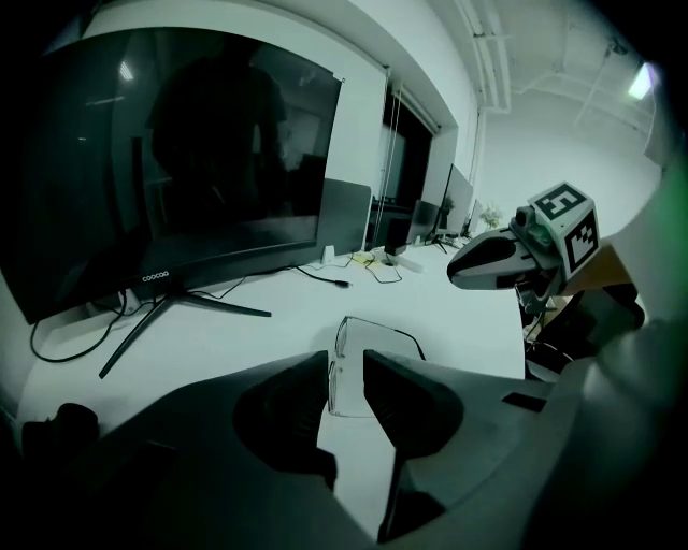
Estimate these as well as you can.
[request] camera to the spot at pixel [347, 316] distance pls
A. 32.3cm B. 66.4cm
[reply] A. 32.3cm
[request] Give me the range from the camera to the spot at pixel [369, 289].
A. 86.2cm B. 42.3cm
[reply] B. 42.3cm
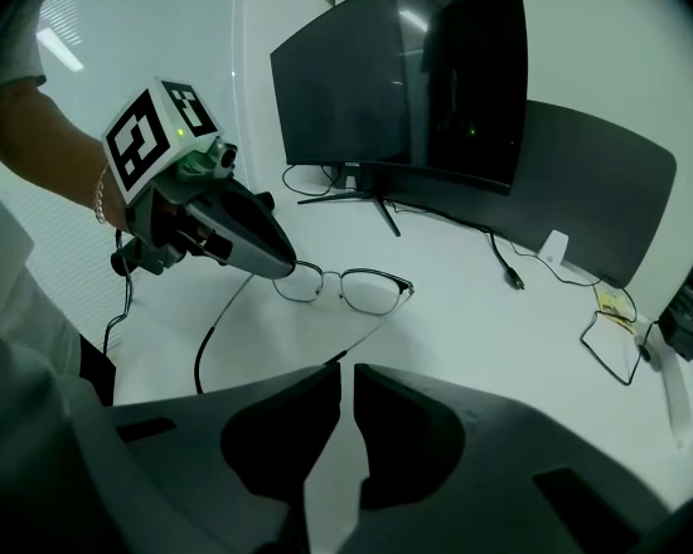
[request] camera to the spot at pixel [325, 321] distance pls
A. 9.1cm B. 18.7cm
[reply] B. 18.7cm
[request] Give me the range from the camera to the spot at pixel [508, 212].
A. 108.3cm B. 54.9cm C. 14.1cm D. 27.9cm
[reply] D. 27.9cm
